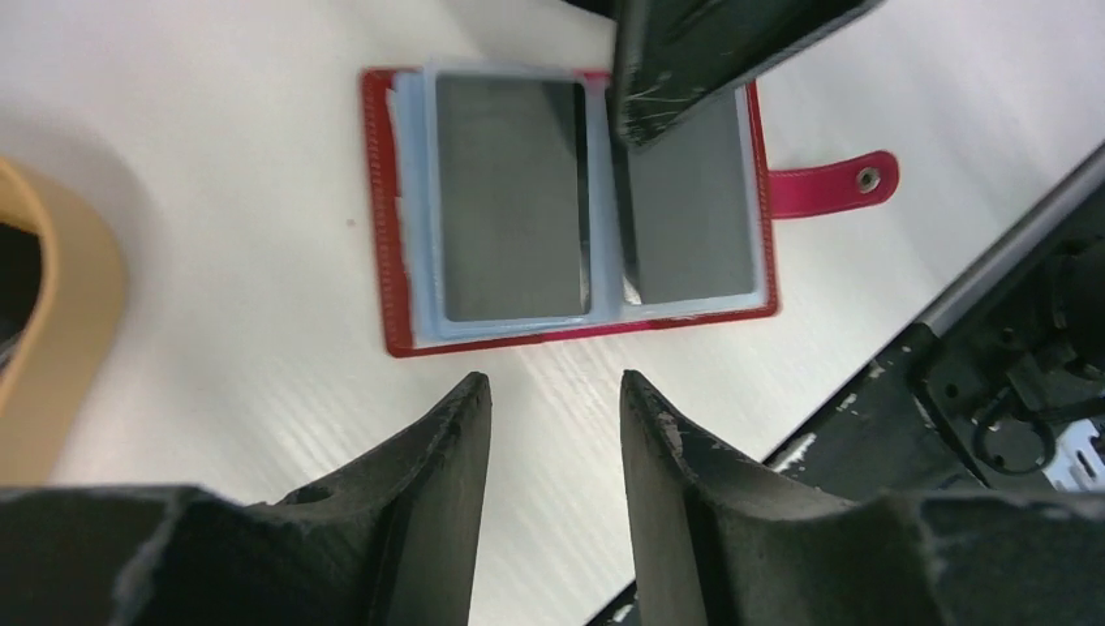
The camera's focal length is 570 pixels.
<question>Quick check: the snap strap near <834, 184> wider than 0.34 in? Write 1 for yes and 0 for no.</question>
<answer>1</answer>
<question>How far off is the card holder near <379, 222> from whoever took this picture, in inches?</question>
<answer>7.9 in.</answer>
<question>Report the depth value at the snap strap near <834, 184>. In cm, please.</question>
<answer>24.4 cm.</answer>
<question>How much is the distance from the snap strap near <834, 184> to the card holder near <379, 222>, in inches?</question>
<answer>7.5 in.</answer>
